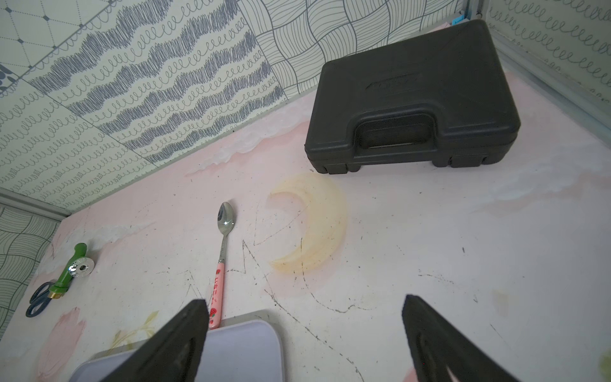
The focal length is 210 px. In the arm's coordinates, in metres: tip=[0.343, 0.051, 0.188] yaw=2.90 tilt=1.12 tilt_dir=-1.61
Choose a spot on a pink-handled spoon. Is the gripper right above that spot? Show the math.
Pink-handled spoon: pixel (222, 264)
Spot straight below the gripper: (366, 333)
Offset right in the image ≈ -0.203 m
Offset up in the image ≈ 0.085 m
Image right, in the arm's axes = (cos(yaw), sin(yaw)) = (cos(2.90), sin(2.90)) = (-0.971, 0.239)
Image up, in the arm's axes = (-sin(yaw), cos(yaw)) = (-0.239, -0.971)
Move = offset right × image right + offset up × image up = -0.203 × (-0.971, 0.239) + 0.085 × (-0.239, -0.971) = (0.177, -0.131) m
New position = tip + move = (0.343, 0.051) + (0.177, -0.131) = (0.520, -0.080) m
Length of the move = √(0.177² + (-0.131)²) = 0.220 m
Lined up (within 0.02 m)? 0.220 ≥ 0.02, so no
